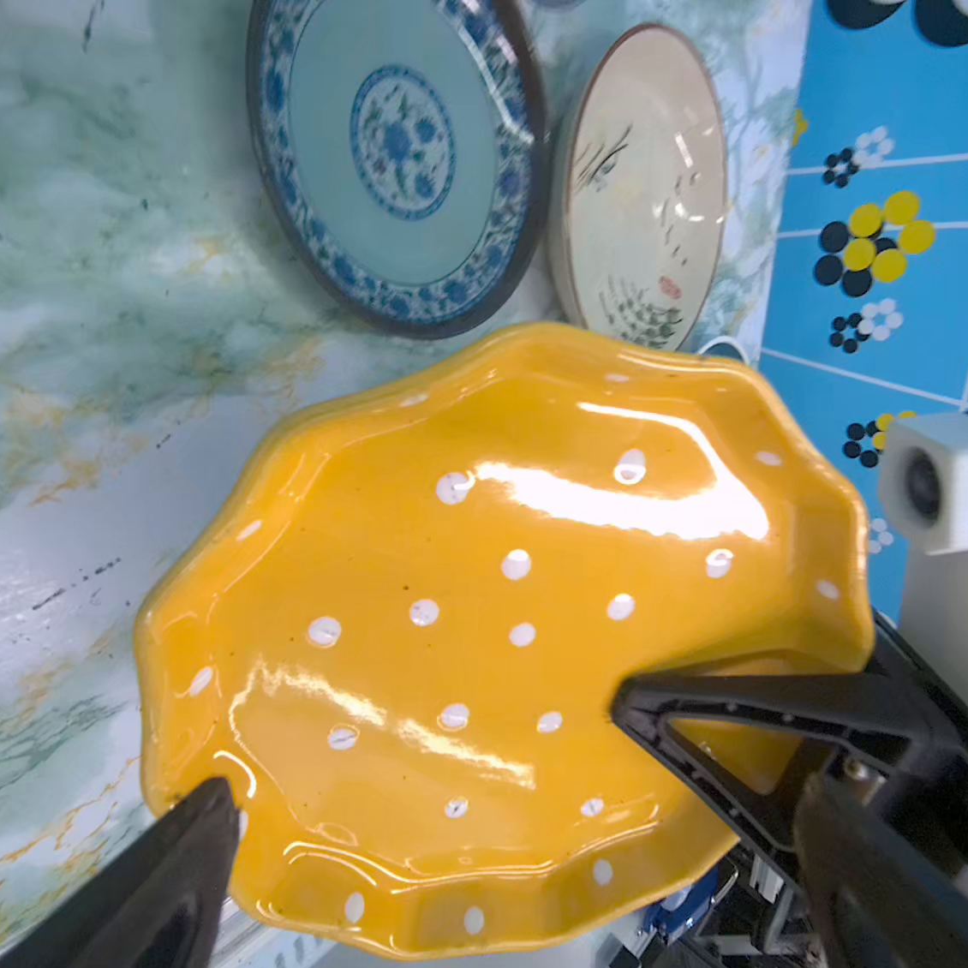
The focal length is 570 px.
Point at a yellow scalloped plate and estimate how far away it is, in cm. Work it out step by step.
Location: (572, 511)
Endpoints: (286, 927), (708, 359)
Size in pixels = √((708 - 286)² + (927 - 359)²) = 708 px
Real size ≈ 18.1 cm
Depth = focal length · real size / size in pixels = 570 · 18.1 / 708 = 14.6 cm
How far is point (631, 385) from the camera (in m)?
0.132
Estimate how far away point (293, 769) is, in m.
0.159
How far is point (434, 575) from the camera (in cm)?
15.1
